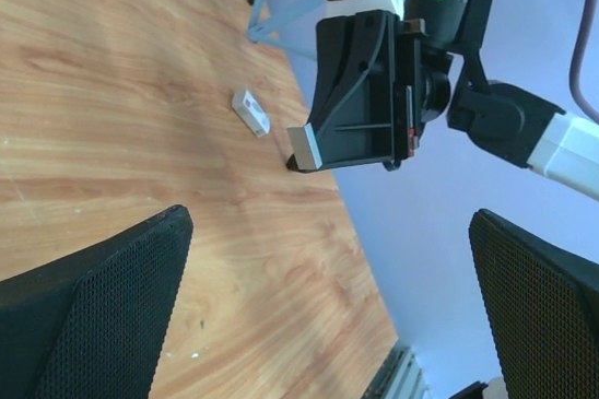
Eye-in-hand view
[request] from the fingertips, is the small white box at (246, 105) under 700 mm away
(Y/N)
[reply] Y.
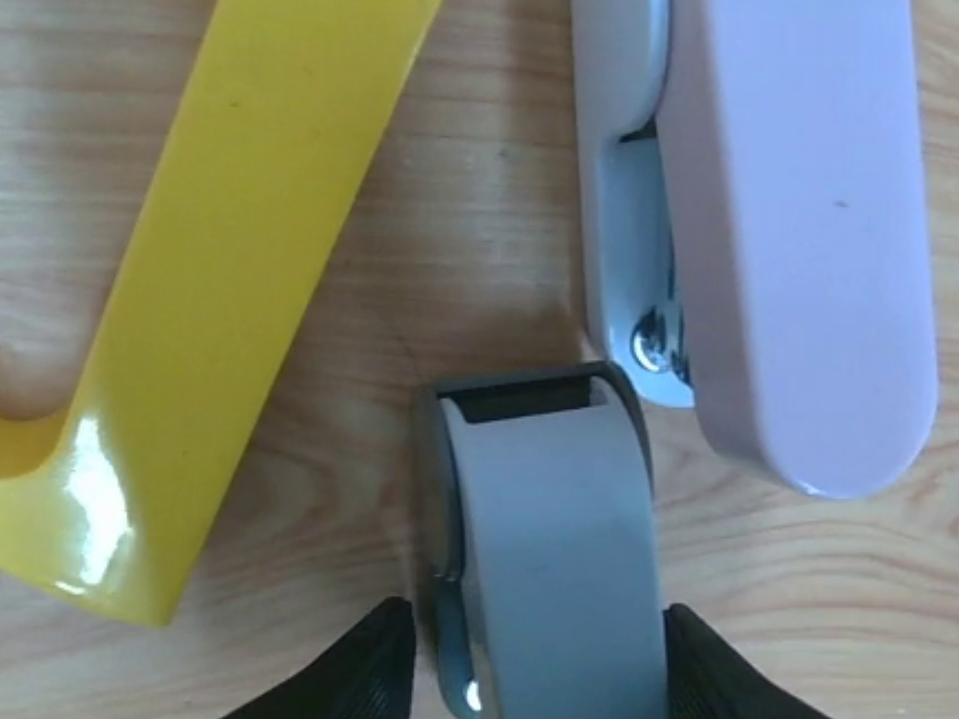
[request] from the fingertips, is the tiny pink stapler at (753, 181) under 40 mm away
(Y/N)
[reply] N.
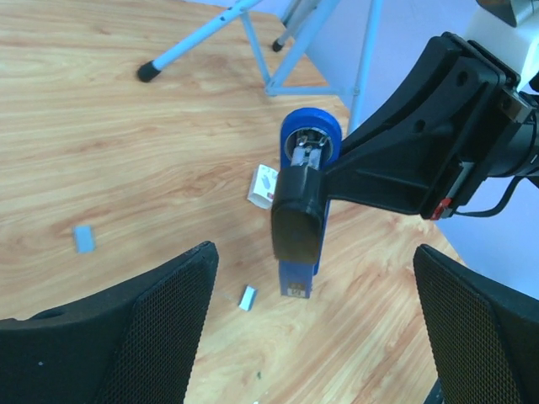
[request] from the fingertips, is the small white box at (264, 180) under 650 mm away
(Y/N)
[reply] Y.
